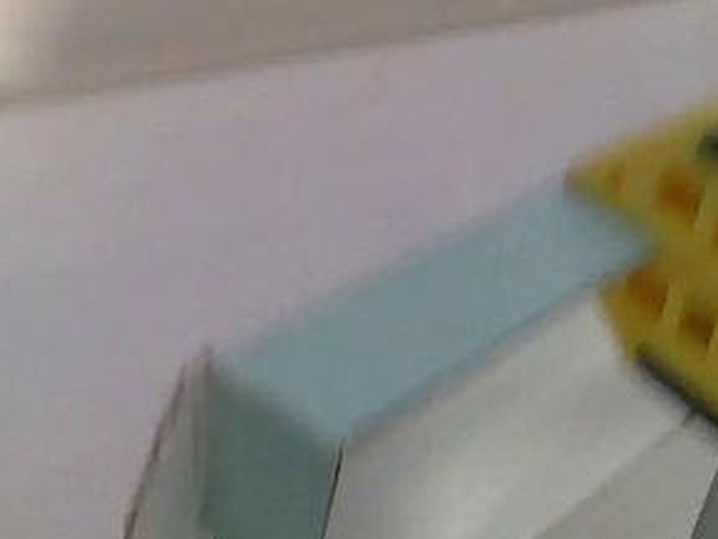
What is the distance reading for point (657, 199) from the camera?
17.3 cm

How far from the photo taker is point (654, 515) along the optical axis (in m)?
0.297

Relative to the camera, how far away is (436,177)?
0.453m

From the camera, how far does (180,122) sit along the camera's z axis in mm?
481

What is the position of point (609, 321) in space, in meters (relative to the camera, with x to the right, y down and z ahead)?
(0.047, 0.010, 0.186)

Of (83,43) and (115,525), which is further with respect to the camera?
(83,43)

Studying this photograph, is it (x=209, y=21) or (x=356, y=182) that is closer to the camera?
(x=356, y=182)

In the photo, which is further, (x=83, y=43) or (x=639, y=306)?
(x=83, y=43)

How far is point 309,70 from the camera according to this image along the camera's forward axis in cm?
53.8

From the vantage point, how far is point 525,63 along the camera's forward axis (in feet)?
1.856

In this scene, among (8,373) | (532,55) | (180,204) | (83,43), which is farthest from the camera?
(532,55)

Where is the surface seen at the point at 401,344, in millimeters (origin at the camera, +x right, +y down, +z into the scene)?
(6, 11, 143)

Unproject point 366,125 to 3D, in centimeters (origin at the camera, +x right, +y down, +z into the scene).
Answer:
(0.3, -7.2, 49.1)

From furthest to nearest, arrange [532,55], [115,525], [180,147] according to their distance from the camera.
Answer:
[532,55]
[180,147]
[115,525]

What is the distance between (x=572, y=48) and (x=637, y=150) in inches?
17.12

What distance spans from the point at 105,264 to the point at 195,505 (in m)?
0.255

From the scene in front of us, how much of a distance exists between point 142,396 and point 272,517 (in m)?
0.197

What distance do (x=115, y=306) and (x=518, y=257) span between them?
0.228m

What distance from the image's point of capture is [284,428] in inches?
5.06

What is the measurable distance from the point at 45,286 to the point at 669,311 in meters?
0.260

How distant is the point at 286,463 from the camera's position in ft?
0.426

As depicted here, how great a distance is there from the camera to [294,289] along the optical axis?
0.376m

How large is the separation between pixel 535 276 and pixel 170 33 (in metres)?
0.423
